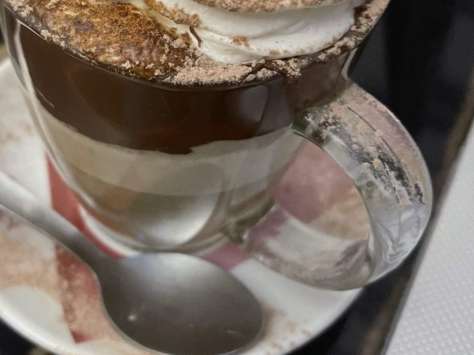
How much extra depth does the point at (310,328) have over the point at (255,36)?
5.3 centimeters.

Who is nearer to the camera, the point at (247,335) or the point at (372,164)?
The point at (372,164).

Tell me how far into the scene the white saucer sits, measured from the camera.
23.1 centimeters.

For this image, determine the depth of the glass mug.
20.2 centimeters.

